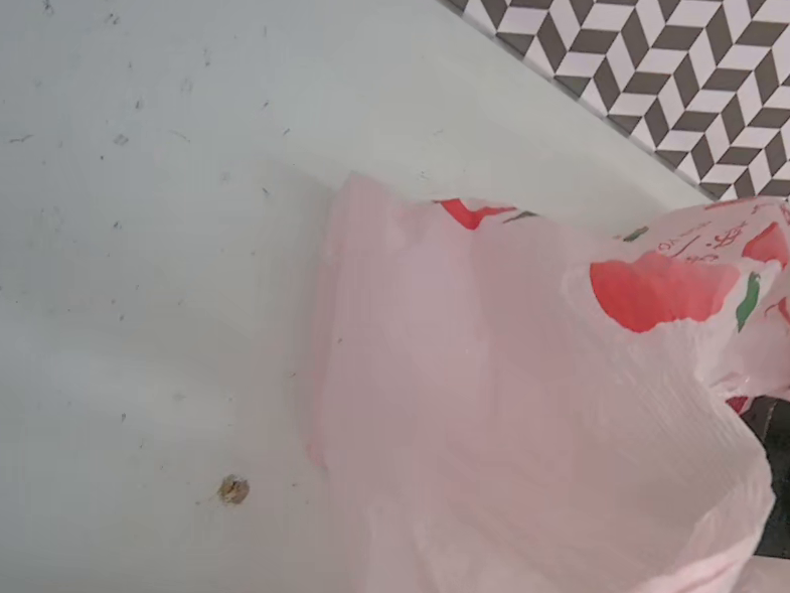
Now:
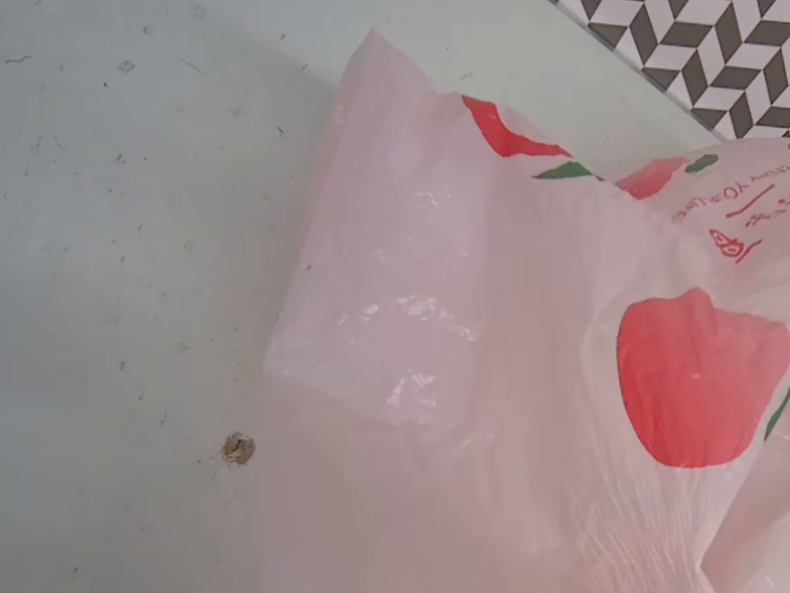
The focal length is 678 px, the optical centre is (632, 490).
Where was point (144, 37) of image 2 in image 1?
[137, 112]
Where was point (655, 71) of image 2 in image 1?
[619, 118]
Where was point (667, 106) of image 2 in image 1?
[631, 150]
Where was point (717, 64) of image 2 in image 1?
[677, 109]
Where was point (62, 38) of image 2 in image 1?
[62, 117]
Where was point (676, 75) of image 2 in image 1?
[639, 120]
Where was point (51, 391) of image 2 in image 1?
[59, 444]
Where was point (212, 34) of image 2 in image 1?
[200, 106]
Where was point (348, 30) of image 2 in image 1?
[327, 95]
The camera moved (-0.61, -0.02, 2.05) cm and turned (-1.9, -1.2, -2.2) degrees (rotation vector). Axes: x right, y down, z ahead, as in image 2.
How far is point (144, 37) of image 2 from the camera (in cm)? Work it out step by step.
In image 1: (137, 112)
Lens distortion: small, but non-square pixels can throw off triangulation
Estimated depth: about 28.4 cm
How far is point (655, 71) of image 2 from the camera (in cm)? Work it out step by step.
In image 1: (619, 118)
Lens distortion: small, but non-square pixels can throw off triangulation
Estimated depth: about 52.6 cm
